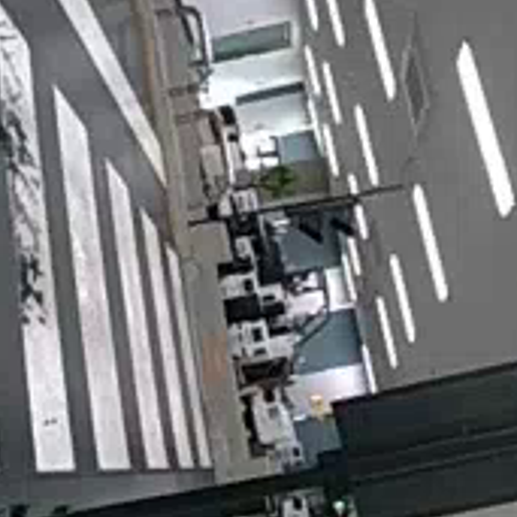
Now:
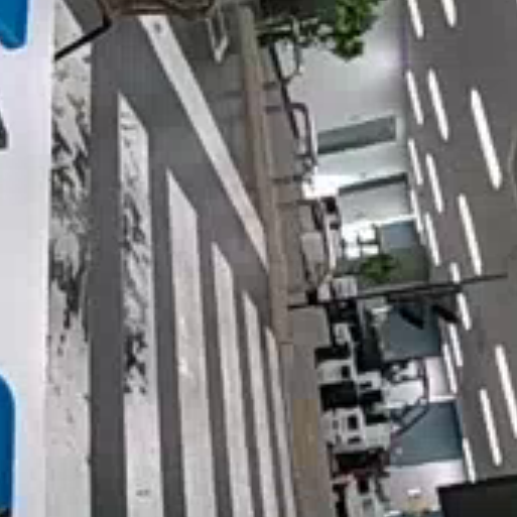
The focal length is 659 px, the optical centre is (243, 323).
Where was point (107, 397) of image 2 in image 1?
[4, 330]
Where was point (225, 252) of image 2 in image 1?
[120, 170]
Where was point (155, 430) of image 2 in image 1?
[58, 359]
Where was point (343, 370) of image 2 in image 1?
[246, 284]
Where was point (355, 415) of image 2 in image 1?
[259, 328]
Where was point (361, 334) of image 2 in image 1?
[262, 247]
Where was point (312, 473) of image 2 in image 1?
[219, 386]
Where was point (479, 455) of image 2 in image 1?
[377, 359]
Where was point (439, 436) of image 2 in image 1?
[340, 343]
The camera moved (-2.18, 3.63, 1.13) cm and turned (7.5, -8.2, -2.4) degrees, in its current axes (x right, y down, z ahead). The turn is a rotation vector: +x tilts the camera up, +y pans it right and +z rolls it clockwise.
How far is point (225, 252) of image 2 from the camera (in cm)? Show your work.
Match in image 1: (120, 170)
Lens distortion: small
With the camera's turn undone = (120, 170) rotated by (-7.5, 8.2, 2.4) degrees = (222, 258)
Shift in y = 258 - 252 = 6 px, too small to triangulate
Depth by eye ≈ 534.2 cm
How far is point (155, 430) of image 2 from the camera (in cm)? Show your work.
Match in image 1: (58, 359)
Lens distortion: small
With the camera's turn undone = (58, 359) rotated by (-7.5, 8.2, 2.4) degrees = (151, 439)
Shift in y = 439 - 430 = 9 px, too small to triangulate
Depth by eye ≈ 311.6 cm
